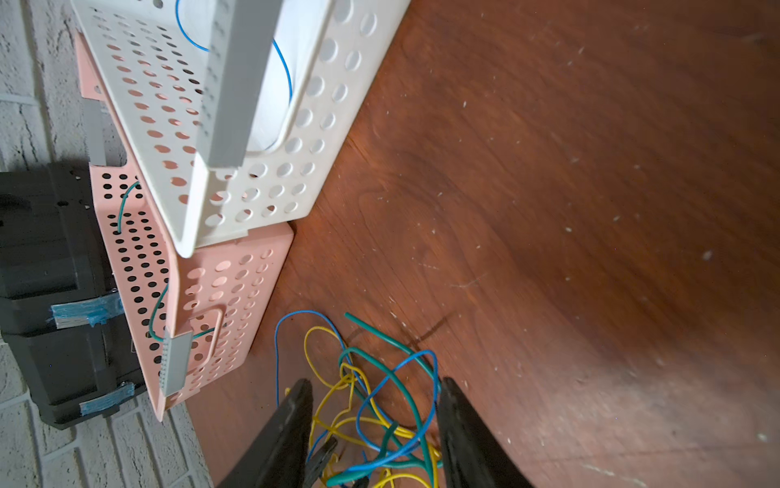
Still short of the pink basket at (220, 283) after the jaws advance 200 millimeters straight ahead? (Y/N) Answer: N.
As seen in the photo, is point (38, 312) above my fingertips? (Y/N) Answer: Y.
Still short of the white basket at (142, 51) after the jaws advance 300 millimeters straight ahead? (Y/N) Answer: N.
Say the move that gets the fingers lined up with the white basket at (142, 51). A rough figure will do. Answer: Left: 194 millimeters, then up: 116 millimeters.
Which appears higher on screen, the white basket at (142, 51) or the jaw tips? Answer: The white basket at (142, 51).
